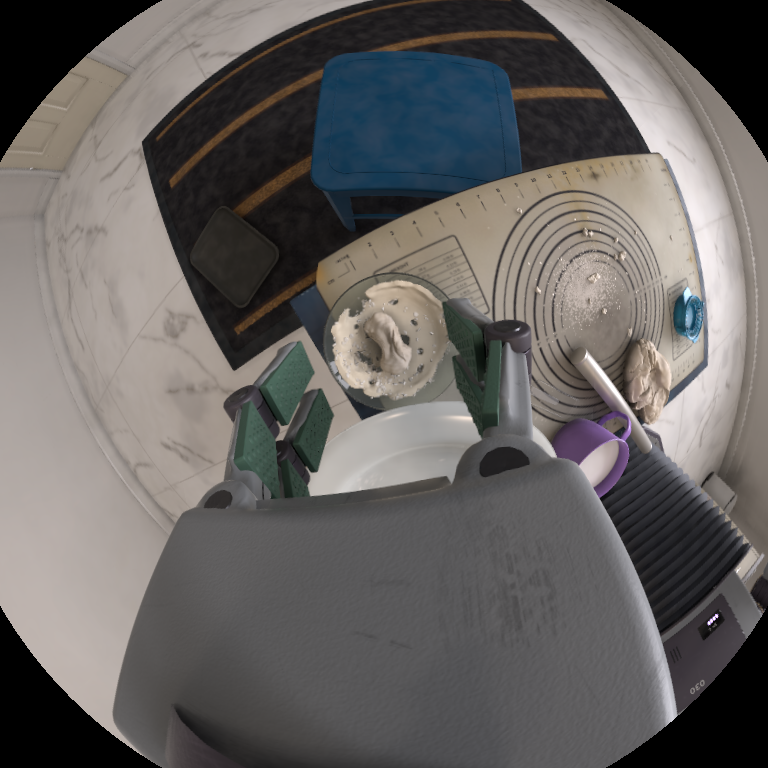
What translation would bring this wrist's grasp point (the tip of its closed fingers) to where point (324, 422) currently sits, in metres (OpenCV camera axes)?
(-0.031, 0.024, 0.011)

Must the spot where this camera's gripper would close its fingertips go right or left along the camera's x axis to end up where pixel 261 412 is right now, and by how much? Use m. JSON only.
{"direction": "left", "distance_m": 0.045}

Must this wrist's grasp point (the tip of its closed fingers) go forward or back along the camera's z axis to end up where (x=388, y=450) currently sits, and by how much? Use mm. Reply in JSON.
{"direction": "forward", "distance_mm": 96}

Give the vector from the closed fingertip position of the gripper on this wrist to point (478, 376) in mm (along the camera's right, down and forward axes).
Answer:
(35, 1, -37)

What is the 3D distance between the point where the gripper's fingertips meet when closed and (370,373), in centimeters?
15.3

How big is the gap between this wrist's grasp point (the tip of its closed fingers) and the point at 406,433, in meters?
0.100

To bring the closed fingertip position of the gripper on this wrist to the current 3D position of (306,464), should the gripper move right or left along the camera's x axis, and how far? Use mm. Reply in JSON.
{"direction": "left", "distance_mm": 35}

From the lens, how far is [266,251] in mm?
620

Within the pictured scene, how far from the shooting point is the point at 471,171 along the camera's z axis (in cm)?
29.4

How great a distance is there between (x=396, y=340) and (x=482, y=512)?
234 millimetres

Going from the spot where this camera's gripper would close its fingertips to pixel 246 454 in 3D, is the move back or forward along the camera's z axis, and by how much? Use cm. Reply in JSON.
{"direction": "back", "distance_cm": 6.7}

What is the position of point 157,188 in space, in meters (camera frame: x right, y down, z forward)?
(-0.815, -0.703, 0.522)

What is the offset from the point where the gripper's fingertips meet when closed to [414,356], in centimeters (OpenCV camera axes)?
(3.3, -2.5, 14.7)

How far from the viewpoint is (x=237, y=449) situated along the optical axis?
0.063 meters

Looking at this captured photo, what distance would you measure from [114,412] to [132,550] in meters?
0.777

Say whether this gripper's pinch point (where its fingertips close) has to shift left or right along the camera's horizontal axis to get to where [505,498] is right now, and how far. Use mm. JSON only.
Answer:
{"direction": "right", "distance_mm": 17}

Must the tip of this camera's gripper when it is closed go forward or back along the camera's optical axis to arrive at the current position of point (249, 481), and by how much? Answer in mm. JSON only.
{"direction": "back", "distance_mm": 70}

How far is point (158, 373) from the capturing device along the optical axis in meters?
0.783

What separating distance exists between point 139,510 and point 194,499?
19.85 inches

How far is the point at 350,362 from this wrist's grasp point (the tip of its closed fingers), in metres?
0.150
